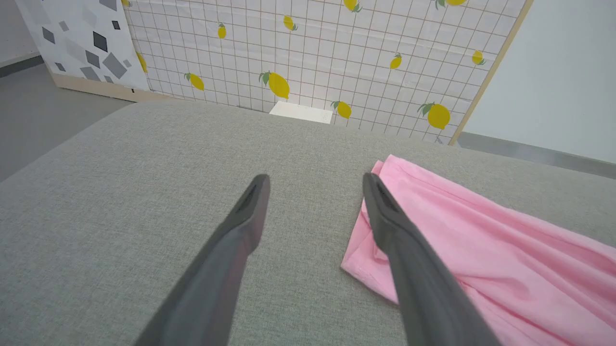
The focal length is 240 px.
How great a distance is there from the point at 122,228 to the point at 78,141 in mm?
192

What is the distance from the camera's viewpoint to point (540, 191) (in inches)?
11.68

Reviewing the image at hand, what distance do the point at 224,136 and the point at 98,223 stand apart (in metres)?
0.165

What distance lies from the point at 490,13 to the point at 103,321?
2.950ft

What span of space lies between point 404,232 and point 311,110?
0.787m

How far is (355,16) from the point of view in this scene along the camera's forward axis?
657mm

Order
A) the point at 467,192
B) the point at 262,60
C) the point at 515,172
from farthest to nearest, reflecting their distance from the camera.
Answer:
the point at 262,60, the point at 515,172, the point at 467,192

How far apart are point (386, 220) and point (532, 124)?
1195 millimetres

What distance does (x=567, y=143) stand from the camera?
35.75 inches

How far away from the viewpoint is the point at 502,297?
0.181 metres

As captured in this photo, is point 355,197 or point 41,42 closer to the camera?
point 355,197

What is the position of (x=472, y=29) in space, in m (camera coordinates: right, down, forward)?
(0.445, -0.363, 0.617)

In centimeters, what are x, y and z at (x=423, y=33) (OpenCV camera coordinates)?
(32.7, -36.4, 64.9)

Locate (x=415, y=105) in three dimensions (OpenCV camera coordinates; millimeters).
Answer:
(358, -196, 772)

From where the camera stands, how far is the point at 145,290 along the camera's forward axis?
167 mm

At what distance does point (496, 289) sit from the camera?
0.187 meters

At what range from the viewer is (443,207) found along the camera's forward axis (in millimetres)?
248

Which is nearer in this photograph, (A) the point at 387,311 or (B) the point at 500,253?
(A) the point at 387,311

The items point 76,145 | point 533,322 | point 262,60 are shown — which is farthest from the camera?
point 262,60

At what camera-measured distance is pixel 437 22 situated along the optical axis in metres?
0.625

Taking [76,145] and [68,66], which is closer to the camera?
[76,145]

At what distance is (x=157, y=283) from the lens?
0.171 m

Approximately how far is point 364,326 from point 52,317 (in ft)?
0.692
